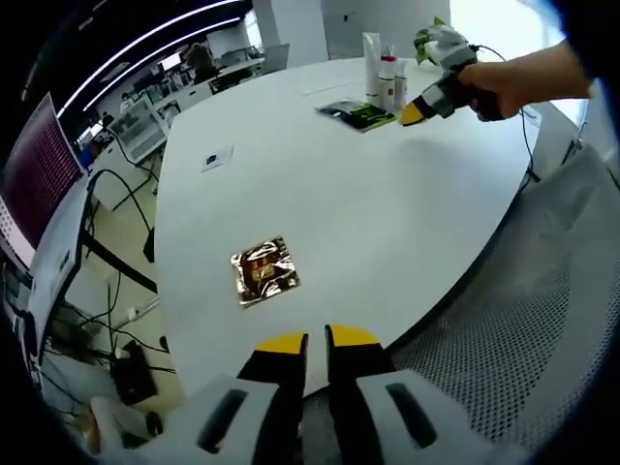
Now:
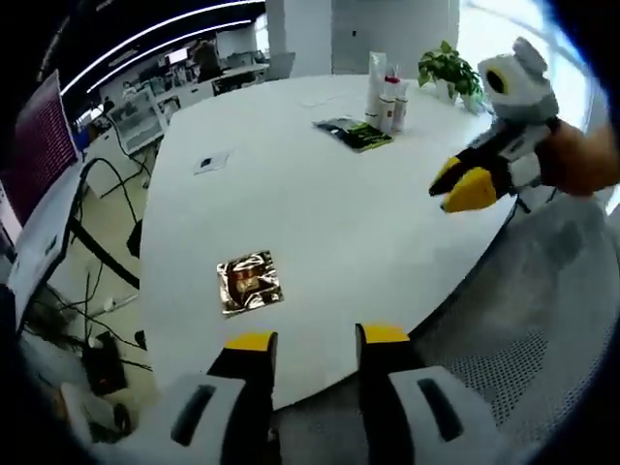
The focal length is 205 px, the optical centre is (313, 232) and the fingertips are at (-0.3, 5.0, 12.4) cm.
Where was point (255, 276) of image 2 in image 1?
[270, 264]
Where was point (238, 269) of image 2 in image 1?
[253, 259]
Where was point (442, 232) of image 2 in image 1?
[453, 205]
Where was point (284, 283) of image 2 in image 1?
[299, 267]
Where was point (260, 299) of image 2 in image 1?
[276, 286]
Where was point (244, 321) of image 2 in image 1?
[262, 310]
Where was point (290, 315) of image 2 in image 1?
[307, 299]
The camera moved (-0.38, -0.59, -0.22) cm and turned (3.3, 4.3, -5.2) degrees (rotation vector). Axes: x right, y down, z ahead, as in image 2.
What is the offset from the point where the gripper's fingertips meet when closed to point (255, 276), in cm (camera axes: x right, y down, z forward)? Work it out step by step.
Same point in image 1: (270, 264)
Lens distortion: small
With the camera's turn undone = (270, 264) rotated by (-3.3, -4.3, 5.2) degrees = (250, 272)
Shift in x = 250 - 255 = -5 px, too small to triangulate
Depth ≈ 20.7 cm
Right of the camera ≈ -6.1 cm
Down from the camera ≈ 4.6 cm
From the fingertips = (right, down, depth) - fingertips = (-6.1, 4.6, 20.7) - (-0.3, 5.0, 12.4) = (-5.8, -0.4, 8.3) cm
Between the fingers? no
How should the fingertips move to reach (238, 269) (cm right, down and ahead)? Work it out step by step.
Same point in image 1: (253, 259)
Lens distortion: small
With the camera's turn undone = (253, 259) rotated by (-3.3, -4.3, 5.2) degrees = (232, 265)
Shift in x = 232 - 238 = -6 px, too small to triangulate
Depth ≈ 21.2 cm
Right of the camera ≈ -8.2 cm
Down from the camera ≈ 4.1 cm
From the fingertips = (right, down, depth) - fingertips = (-8.2, 4.1, 21.2) - (-0.3, 5.0, 12.4) = (-7.9, -0.9, 8.8) cm
Between the fingers? no
